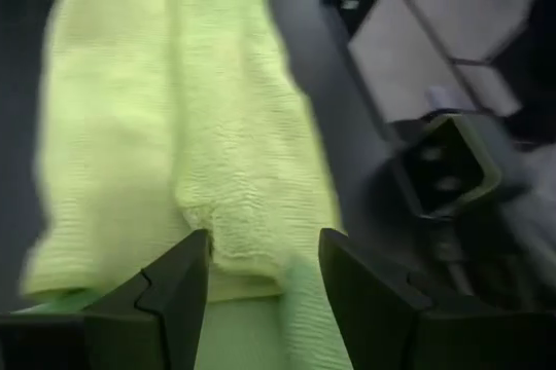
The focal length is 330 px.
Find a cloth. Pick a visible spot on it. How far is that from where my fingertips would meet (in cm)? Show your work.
Where the fingertips would meet: pixel (266, 246), depth ≈ 11.0 cm
Cloth: pixel (181, 152), depth ≈ 14.7 cm
Ahead = object depth − fingertip depth = 14.7 − 11.0 = 3.7 cm
Right of the fingertips ≈ -3.4 cm
Down from the fingertips ≈ -3.5 cm
Straight-line distance = √(ahead² + right² + down²) = √(3.7² + (-3.4)² + (-3.5)²) = 6.1 cm
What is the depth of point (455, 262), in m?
0.165
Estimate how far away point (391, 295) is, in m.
0.066
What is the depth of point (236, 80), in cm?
17.7
